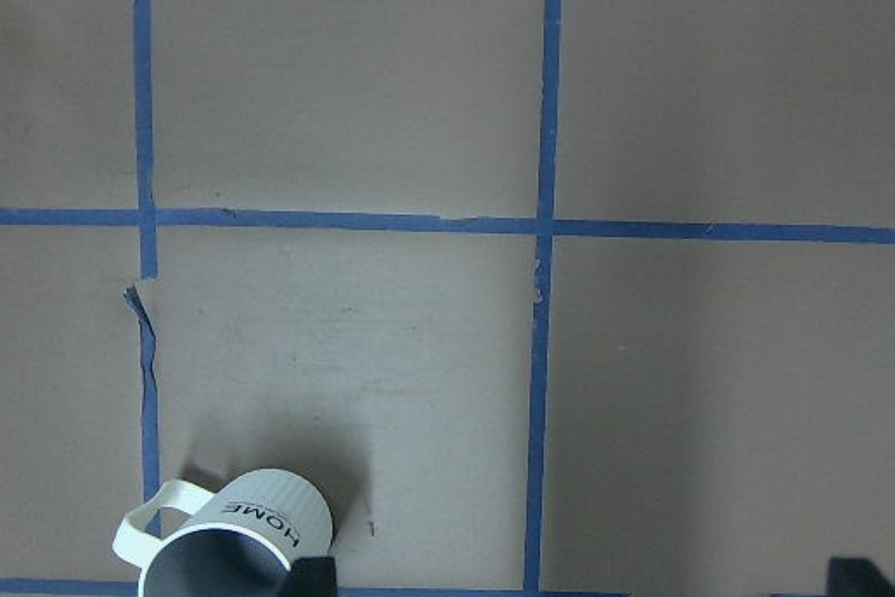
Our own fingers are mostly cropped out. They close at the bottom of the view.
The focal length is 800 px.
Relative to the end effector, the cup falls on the left.
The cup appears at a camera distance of 47.2 cm.
